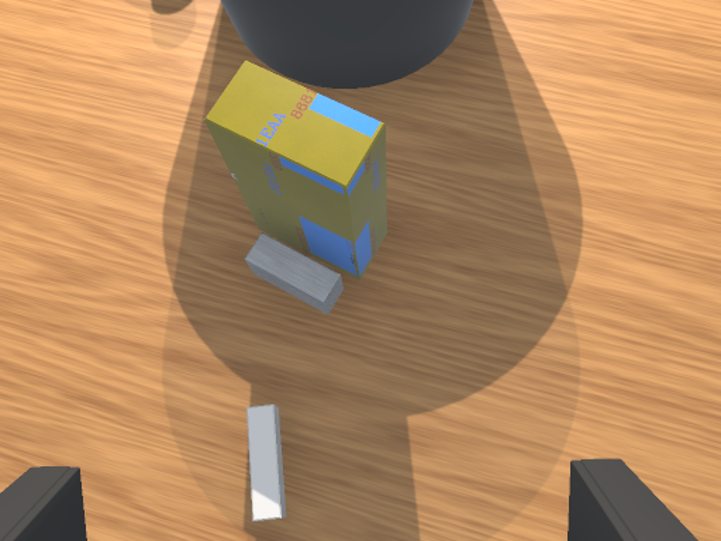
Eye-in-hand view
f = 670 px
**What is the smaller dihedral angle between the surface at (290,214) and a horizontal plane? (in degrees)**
90

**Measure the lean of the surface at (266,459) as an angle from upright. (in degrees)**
90

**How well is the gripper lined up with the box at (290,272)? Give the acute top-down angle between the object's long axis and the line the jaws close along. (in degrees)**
30

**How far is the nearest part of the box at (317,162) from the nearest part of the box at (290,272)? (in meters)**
0.008

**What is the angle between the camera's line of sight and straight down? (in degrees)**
18

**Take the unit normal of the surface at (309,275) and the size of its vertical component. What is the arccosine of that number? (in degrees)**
0

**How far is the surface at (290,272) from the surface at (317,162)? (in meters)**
0.103

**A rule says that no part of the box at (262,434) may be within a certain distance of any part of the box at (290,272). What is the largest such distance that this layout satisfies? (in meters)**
0.059

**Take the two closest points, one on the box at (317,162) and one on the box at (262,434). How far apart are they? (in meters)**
0.086

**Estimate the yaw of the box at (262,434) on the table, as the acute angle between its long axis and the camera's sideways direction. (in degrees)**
84

